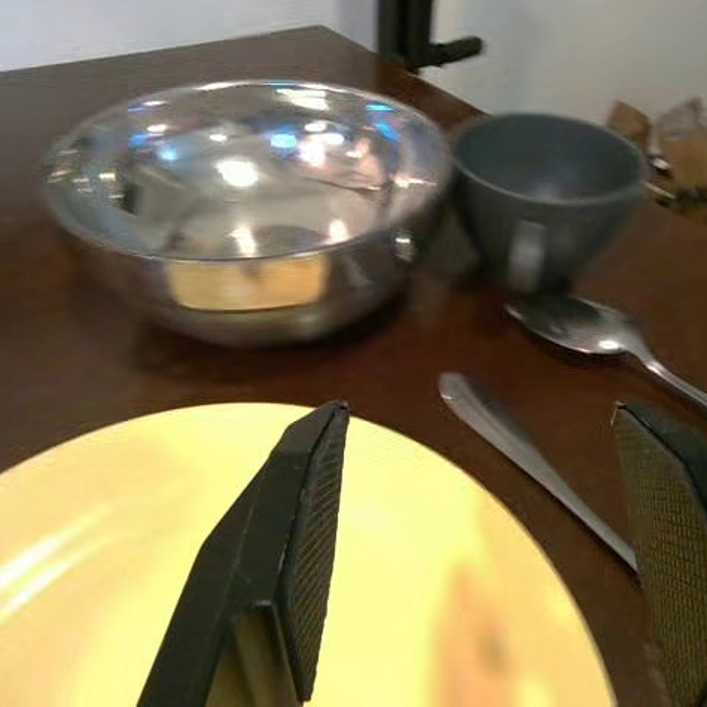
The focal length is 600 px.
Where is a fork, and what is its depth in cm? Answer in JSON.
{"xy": [533, 462], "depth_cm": 21.3}
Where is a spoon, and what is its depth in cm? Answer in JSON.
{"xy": [682, 387], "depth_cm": 24.0}
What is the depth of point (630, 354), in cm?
25.5
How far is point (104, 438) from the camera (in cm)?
18.9
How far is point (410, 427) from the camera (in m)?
0.227
